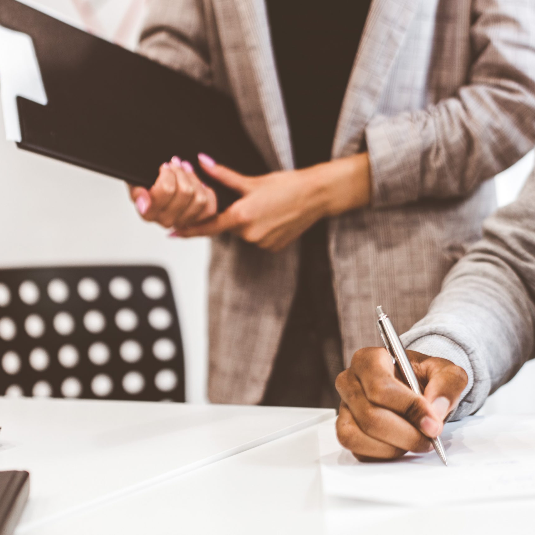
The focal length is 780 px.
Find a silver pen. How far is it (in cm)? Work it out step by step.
Pixel: (403, 366)
Endpoints: (377, 306), (446, 465)
Size in the image = √((446 - 377)² + (465 - 306)²) = 173 px
True size ≈ 14.5 cm
Distance from the camera = focal length × true size / size in the image = 780 × 14.5 / 173 = 65.4 cm
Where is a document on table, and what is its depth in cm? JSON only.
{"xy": [499, 464], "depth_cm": 61.4}
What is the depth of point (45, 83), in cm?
87.6
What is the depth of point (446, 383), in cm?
66.3
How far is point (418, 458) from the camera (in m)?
0.643
